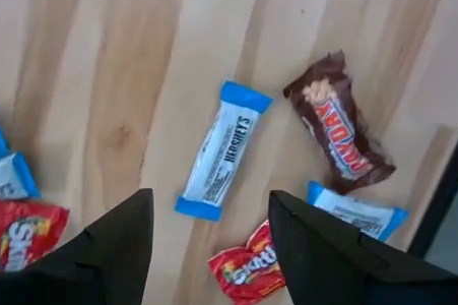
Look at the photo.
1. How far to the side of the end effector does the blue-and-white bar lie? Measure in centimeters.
1.6 centimeters to the right.
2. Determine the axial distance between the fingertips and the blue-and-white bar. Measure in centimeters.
10.5 centimeters.
